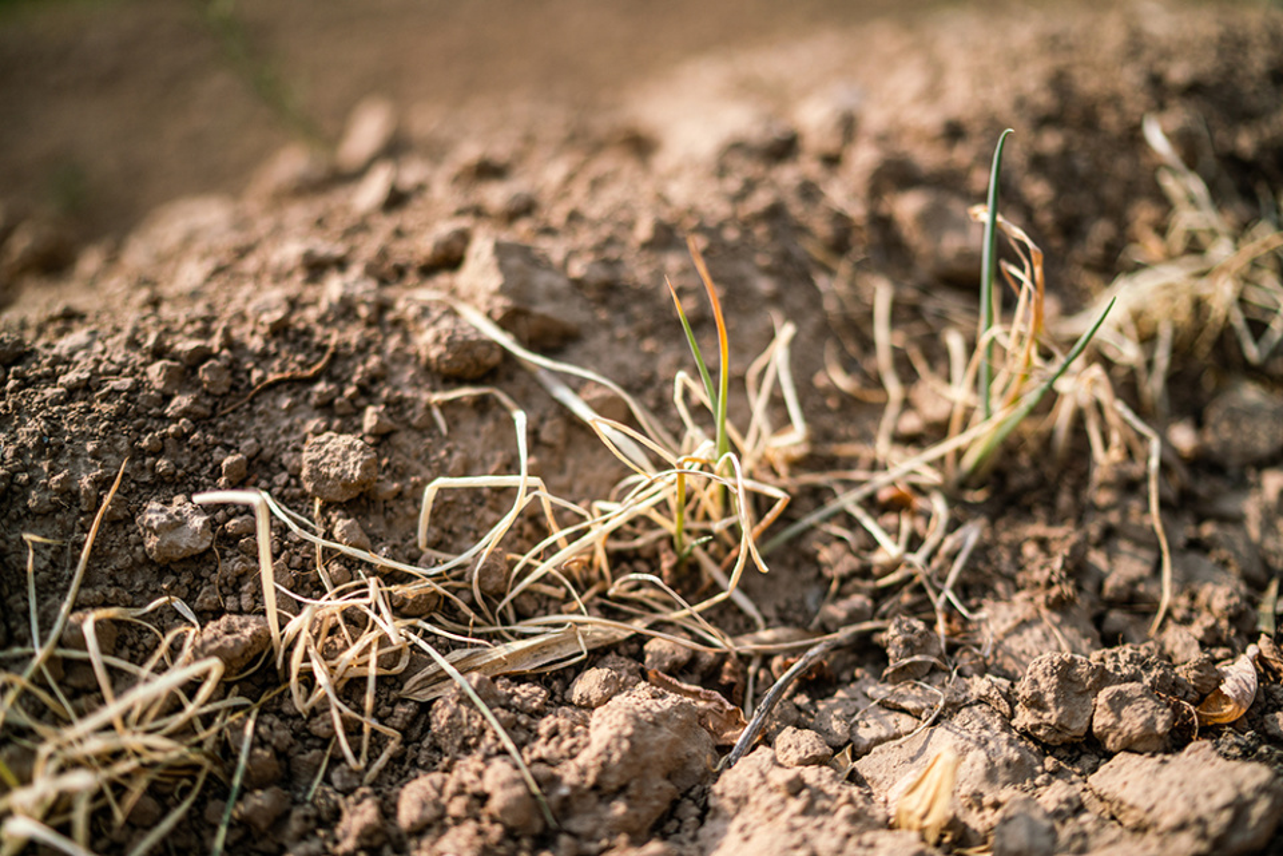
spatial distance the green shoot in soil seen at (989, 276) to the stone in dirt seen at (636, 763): 18 cm
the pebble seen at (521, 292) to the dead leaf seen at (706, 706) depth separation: 5 cm
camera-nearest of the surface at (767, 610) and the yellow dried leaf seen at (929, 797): The yellow dried leaf seen at (929, 797)
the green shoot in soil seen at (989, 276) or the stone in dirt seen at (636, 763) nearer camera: The stone in dirt
